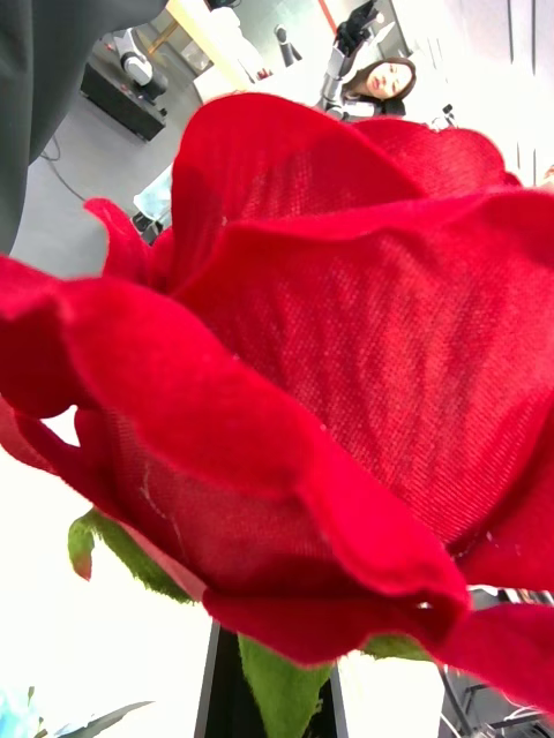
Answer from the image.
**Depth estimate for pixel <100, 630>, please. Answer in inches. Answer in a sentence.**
From the viewpoint of this photo, pixel <100, 630> is 15.8 in away.

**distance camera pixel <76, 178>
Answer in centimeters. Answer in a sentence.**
The distance from the camera to pixel <76, 178> is 224.1 cm.

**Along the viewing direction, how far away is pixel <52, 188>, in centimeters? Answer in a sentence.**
Looking through the camera, pixel <52, 188> is about 203.5 cm away.

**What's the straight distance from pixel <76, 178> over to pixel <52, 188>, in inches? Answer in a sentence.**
Measured point to point, pixel <76, 178> and pixel <52, 188> are 9.7 in apart.

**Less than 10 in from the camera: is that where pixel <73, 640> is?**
Nope.

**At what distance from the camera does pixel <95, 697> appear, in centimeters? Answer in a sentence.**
The camera sees pixel <95, 697> at a depth of 36.7 cm.

